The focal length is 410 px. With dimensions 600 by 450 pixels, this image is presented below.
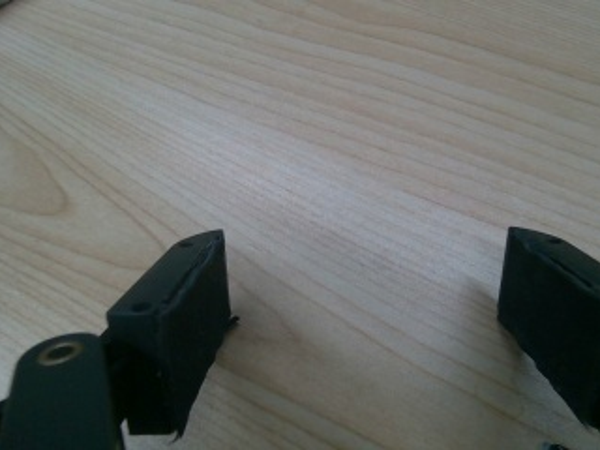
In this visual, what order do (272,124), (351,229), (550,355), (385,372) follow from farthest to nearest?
(272,124) → (351,229) → (385,372) → (550,355)

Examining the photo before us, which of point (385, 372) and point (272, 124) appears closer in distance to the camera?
point (385, 372)

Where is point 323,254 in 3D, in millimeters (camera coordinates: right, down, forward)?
(7, 8, 114)

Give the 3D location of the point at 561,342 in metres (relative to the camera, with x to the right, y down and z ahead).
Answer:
(0.047, 0.021, 0.069)

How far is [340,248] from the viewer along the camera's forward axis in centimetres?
11.5

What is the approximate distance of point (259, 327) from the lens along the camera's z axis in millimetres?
105

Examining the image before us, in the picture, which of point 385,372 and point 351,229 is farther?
point 351,229

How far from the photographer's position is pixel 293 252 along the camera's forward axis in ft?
0.38

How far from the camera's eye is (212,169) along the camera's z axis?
5.15 inches

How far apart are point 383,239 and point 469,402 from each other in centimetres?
4.7

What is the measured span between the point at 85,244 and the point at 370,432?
0.09 m

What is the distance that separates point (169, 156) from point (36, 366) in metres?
0.09

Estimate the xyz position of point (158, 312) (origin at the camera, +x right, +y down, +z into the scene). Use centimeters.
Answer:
(-2.1, 1.3, 6.3)

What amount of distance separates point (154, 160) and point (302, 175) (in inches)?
1.89

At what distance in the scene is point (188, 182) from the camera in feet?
0.42

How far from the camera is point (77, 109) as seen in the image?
14.7 centimetres

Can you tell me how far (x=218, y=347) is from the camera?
0.10 meters

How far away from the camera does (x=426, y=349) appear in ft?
0.33

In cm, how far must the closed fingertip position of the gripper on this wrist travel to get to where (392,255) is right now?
0.9

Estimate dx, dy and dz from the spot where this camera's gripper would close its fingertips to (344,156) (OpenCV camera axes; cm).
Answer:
(-0.3, -3.1, 2.0)

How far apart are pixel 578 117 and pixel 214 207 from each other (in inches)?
5.01

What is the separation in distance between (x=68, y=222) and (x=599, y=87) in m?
0.19

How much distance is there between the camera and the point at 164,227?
0.397ft

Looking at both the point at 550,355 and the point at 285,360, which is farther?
the point at 285,360

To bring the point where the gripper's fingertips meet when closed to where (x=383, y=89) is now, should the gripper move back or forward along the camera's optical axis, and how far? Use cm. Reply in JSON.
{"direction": "forward", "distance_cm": 3.4}

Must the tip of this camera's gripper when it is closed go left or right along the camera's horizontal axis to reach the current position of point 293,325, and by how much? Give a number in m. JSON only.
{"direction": "left", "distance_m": 0.019}

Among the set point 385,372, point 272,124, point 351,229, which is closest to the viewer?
point 385,372
